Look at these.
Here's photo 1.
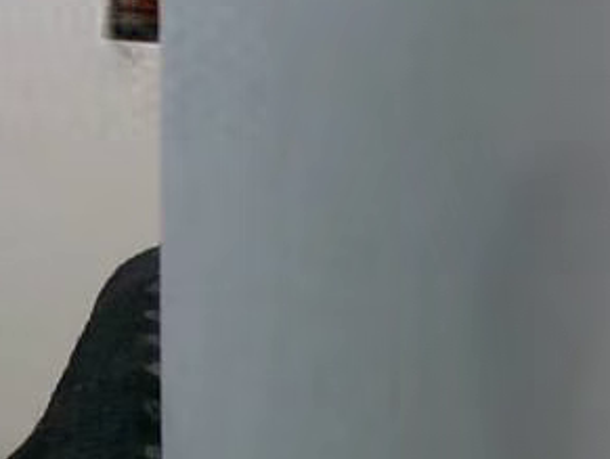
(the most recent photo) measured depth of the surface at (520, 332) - 5.6 centimetres.
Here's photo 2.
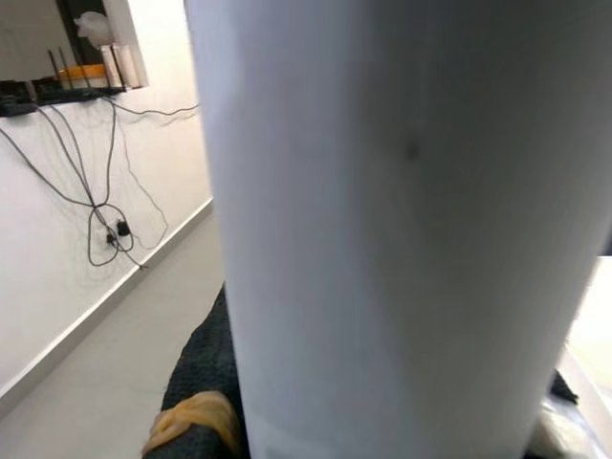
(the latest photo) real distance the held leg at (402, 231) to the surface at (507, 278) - 1.5 centimetres.
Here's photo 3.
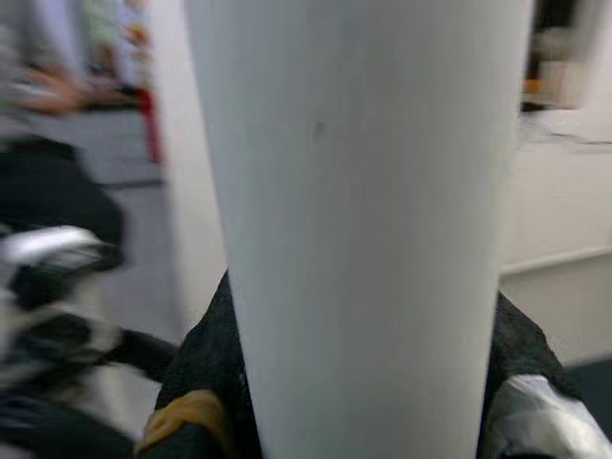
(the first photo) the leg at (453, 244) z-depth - 5.5 centimetres.
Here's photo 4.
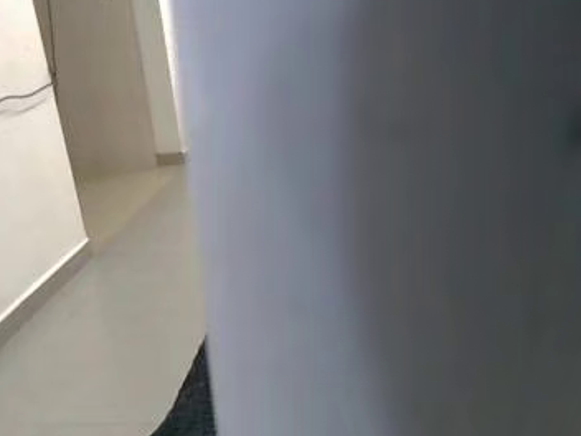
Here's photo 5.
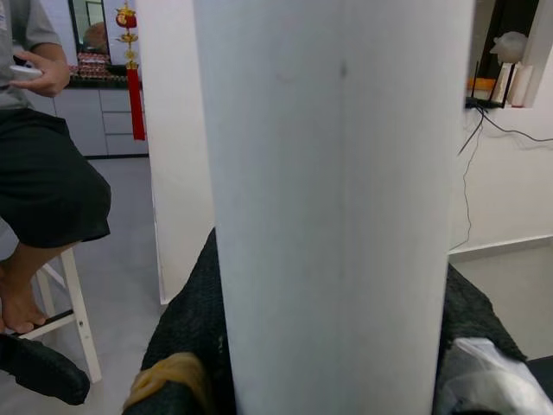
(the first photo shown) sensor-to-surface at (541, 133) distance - 5.4 centimetres.
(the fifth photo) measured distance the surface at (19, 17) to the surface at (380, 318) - 116.1 centimetres.
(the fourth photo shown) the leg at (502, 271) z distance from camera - 4.7 centimetres.
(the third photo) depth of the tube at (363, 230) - 5.0 centimetres.
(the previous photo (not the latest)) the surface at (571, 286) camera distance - 4.6 centimetres.
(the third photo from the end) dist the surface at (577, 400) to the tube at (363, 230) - 4.7 centimetres.
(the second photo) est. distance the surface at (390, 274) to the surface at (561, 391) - 4.5 centimetres.
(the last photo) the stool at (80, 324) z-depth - 110.3 centimetres.
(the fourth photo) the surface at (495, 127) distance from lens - 4.4 centimetres.
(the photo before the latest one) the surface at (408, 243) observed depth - 4.8 centimetres.
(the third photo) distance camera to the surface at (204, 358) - 6.4 centimetres.
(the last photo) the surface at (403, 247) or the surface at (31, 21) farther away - The surface at (31, 21).
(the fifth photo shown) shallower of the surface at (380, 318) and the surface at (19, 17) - The surface at (380, 318).
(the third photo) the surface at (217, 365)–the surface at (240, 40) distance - 4.9 centimetres.
